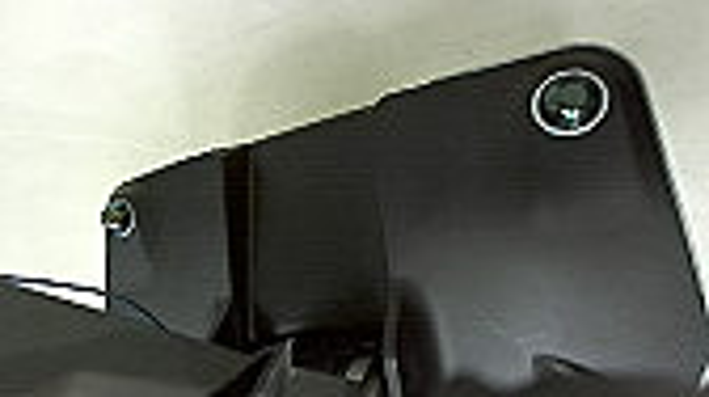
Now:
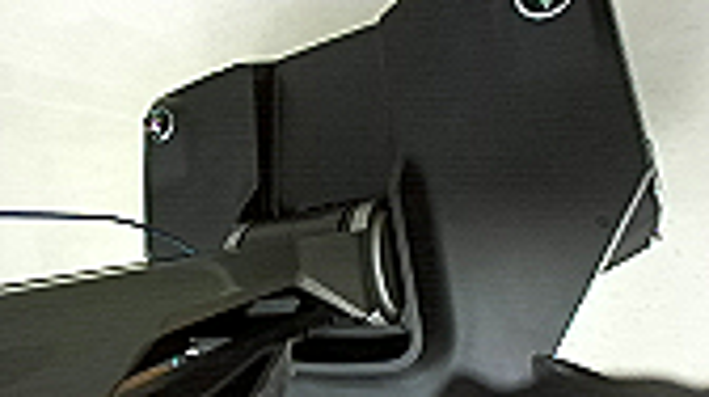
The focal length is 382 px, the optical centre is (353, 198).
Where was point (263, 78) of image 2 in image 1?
[236, 167]
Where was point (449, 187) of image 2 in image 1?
[457, 339]
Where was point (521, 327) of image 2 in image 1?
out of view
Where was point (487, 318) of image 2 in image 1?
out of view
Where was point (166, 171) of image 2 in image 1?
[128, 271]
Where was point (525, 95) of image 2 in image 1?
[549, 226]
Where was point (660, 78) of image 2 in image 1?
[693, 157]
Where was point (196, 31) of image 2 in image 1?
[171, 83]
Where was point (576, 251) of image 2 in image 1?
out of view
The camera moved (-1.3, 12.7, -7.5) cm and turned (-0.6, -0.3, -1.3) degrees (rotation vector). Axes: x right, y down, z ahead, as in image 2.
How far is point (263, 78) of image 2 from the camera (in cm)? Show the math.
Same point in image 1: (236, 167)
Lens distortion: small
With the camera's turn undone = (236, 167) rotated by (0.6, 0.3, 1.3) degrees = (239, 160)
Parallax in y = 160 - 78 = 82 px
Pixels from centre = 160 - 198 = -38 px
Depth = (focal length × move down - pixels from centre × move ahead) / parallax = (382 × 12.7 - (-38) × (-7.5)) / 82 = (4851.4 - 285) / 82 = 4566.4 / 82 = 55.7 cm
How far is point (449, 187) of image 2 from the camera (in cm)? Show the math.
Same point in image 1: (457, 339)
Lens distortion: small
With the camera's turn undone = (457, 339) rotated by (0.6, 0.3, 1.3) degrees = (456, 337)
Parallax in y = 337 - 187 = 150 px
Pixels from centre = 337 - 198 = 139 px
Depth = (focal length × move down - pixels from centre × move ahead) / parallax = (382 × 12.7 - 139 × (-7.5)) / 150 = (4851.4 - (-1042.5)) / 150 = 5893.9 / 150 = 39.3 cm
